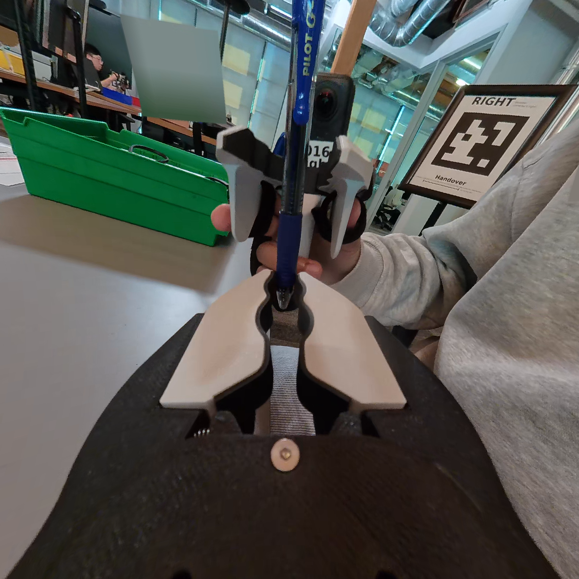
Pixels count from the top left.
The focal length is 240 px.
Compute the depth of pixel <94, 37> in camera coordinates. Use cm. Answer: Approximately 404.8 centimetres
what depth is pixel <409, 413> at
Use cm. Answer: Approximately 6.1 centimetres
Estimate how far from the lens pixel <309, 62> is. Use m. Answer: Approximately 0.083 metres
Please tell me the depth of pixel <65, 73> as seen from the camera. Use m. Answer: Approximately 3.003 metres
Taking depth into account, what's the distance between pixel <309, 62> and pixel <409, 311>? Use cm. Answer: Approximately 32.2 centimetres
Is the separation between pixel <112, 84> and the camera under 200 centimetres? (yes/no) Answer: No
